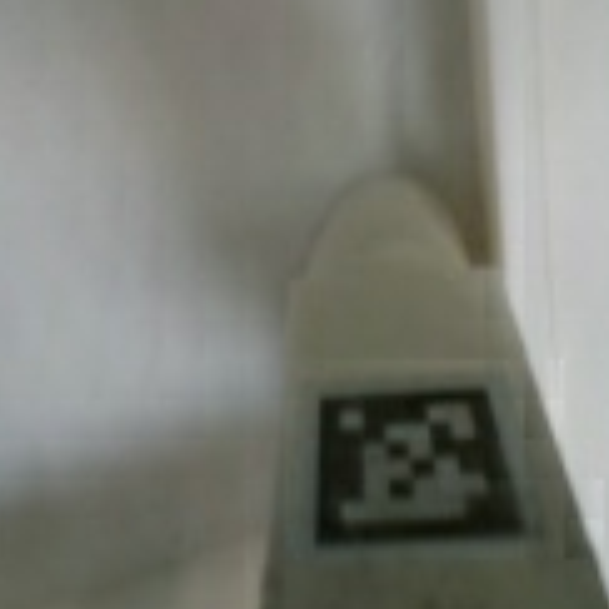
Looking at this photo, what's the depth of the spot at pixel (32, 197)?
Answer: approx. 14.7 centimetres
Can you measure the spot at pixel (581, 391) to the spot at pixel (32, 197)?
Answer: approx. 9.7 centimetres
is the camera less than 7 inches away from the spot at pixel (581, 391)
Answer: yes
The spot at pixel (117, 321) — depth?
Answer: approx. 14.9 centimetres
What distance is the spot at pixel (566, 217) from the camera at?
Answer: approx. 11.6 centimetres
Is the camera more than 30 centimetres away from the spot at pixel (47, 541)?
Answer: no
